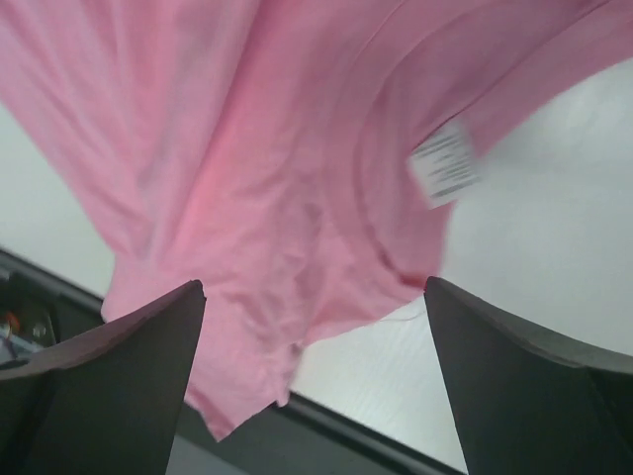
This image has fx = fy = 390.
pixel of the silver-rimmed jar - Not found.
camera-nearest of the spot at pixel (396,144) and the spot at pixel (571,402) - The spot at pixel (571,402).
